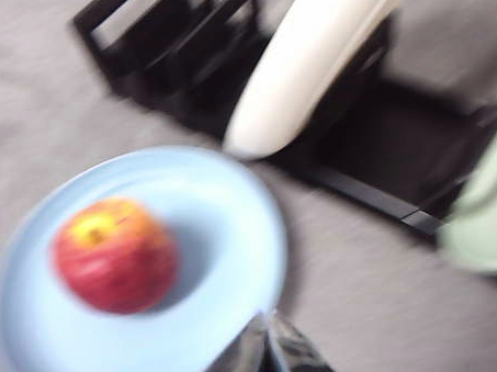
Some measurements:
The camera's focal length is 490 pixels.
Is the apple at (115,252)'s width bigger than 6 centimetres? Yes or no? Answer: yes
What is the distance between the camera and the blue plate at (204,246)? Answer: It's about 35.9 centimetres away.
